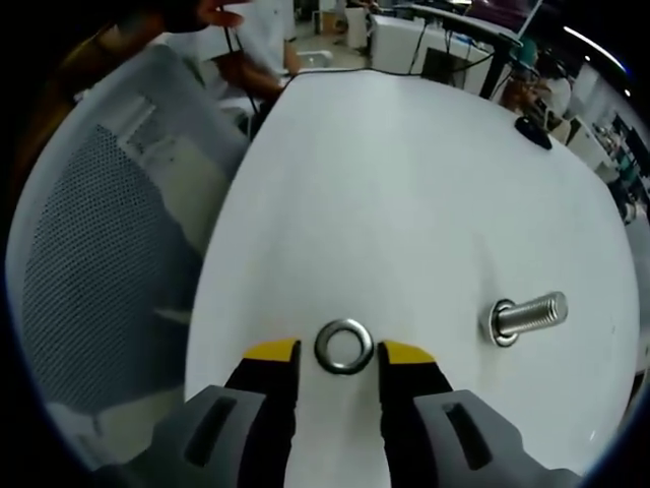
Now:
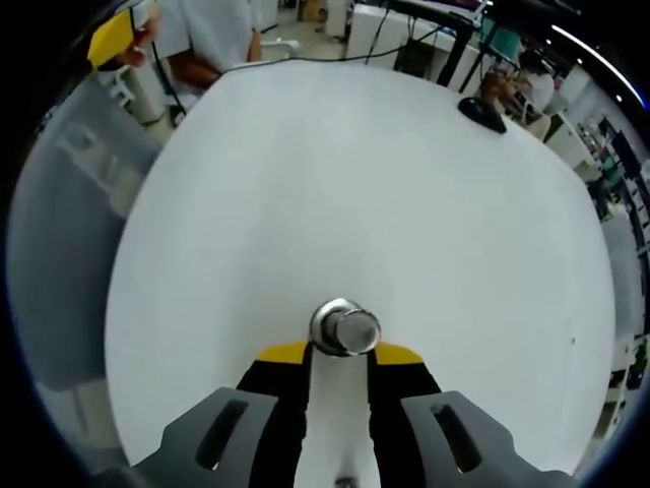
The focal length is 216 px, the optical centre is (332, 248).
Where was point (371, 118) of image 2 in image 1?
[461, 137]
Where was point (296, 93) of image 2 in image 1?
[386, 104]
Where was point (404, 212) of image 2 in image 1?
[511, 225]
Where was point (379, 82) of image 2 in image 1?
[449, 100]
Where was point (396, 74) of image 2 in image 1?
[456, 92]
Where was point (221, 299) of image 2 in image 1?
[391, 315]
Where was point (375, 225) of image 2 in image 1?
[498, 236]
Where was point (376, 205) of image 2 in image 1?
[494, 219]
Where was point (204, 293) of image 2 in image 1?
[368, 311]
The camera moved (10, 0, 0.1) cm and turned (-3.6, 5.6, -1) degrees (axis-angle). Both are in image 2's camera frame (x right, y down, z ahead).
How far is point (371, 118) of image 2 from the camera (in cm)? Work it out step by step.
Same point in image 1: (461, 137)
Lens distortion: too large to triangulate
Depth by eye ≈ 21.5 cm
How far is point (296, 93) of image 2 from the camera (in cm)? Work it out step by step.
Same point in image 1: (386, 104)
Lens distortion: too large to triangulate
Depth by eye ≈ 22.6 cm
